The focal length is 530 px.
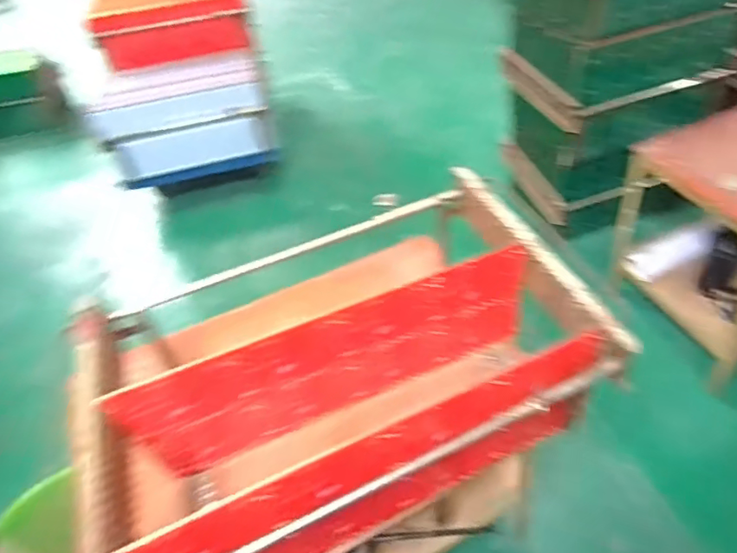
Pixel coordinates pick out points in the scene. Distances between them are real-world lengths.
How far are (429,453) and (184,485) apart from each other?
14.96 inches

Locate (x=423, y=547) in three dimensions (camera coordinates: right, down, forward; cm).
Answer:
(10.6, 47.9, 99.2)

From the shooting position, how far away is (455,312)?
0.759 metres

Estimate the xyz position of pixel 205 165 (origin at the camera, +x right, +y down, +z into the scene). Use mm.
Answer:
(-558, -394, 1923)

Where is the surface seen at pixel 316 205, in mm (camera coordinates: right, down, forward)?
(-191, -279, 2085)

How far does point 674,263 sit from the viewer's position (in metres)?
1.331

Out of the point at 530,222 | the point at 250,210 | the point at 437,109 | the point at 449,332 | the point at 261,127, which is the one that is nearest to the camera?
the point at 449,332

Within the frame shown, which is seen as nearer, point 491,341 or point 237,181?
point 491,341

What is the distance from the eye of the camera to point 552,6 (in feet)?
3.950

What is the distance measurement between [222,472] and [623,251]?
115.1 centimetres

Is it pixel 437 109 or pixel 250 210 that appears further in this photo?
pixel 437 109

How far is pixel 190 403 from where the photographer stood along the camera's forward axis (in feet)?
2.243

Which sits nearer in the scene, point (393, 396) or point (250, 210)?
point (393, 396)

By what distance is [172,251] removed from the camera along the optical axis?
2171mm

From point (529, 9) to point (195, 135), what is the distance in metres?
1.195

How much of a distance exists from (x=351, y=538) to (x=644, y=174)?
1.107m

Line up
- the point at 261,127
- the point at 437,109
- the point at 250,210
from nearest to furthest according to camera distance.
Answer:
the point at 261,127, the point at 250,210, the point at 437,109

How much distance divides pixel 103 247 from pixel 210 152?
0.670 metres

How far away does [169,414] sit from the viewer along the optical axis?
68.3cm

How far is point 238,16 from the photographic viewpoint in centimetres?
203.4

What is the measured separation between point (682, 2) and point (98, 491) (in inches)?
57.38

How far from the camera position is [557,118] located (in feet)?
4.370

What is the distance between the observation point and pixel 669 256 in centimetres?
132.4
